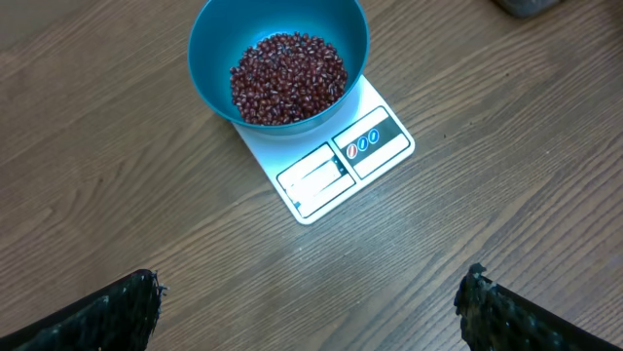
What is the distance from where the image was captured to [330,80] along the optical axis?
33.6cm

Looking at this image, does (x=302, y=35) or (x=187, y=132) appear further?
(x=187, y=132)

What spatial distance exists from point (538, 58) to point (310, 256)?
0.352m

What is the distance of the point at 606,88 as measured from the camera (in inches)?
13.85

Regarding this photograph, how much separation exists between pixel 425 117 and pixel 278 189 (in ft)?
0.615

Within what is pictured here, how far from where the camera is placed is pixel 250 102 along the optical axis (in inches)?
13.29

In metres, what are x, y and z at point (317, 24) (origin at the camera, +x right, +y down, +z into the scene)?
(0.005, -0.167, 0.349)

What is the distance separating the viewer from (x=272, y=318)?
32.9cm

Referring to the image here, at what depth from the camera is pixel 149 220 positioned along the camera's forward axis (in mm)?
367

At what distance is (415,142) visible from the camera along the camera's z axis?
358 mm

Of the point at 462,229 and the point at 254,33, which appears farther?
the point at 254,33

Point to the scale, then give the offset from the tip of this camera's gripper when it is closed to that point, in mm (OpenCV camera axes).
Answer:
(331, 171), offset (21, -39, 246)

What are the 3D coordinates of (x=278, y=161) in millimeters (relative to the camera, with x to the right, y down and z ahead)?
(-37, -16, 347)

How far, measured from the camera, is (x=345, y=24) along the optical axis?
0.320 metres

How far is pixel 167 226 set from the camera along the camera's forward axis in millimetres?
363

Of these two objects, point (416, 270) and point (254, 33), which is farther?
point (254, 33)

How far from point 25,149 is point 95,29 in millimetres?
189

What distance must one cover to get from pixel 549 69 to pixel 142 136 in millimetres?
495
